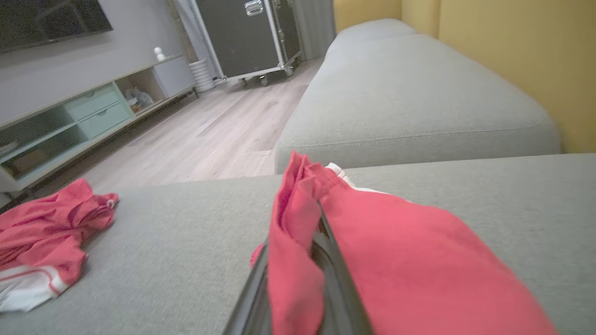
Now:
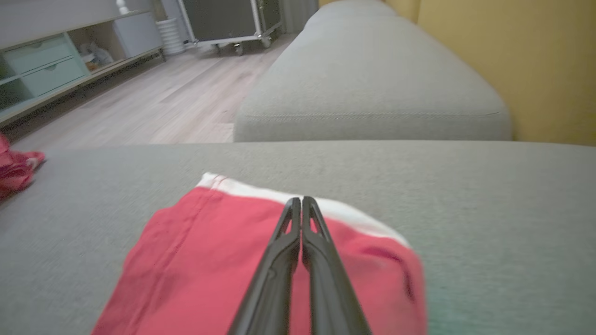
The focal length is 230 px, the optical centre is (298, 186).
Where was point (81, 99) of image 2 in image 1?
[127, 138]
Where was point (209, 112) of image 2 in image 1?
[242, 141]
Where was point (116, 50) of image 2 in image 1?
[156, 92]
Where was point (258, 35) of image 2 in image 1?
[281, 66]
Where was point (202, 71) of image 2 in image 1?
[232, 104]
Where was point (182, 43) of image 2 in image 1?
[212, 80]
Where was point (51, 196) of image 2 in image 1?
[135, 234]
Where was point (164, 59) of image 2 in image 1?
[197, 96]
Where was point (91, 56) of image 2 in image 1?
[135, 99]
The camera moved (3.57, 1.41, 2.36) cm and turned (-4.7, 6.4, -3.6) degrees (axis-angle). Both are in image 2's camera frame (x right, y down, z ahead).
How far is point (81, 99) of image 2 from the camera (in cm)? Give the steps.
Same point in image 1: (127, 138)
Lens distortion: too large to triangulate
Depth by eye ≈ 184.4 cm
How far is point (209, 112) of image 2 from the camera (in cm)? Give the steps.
Same point in image 1: (242, 141)
Lens distortion: small
With the camera's turn undone = (242, 141) rotated by (4.7, -6.4, 3.6) degrees = (216, 115)
Disparity in x = 216 − 209 = 7 px, too small to triangulate
Depth by eye ≈ 133.2 cm
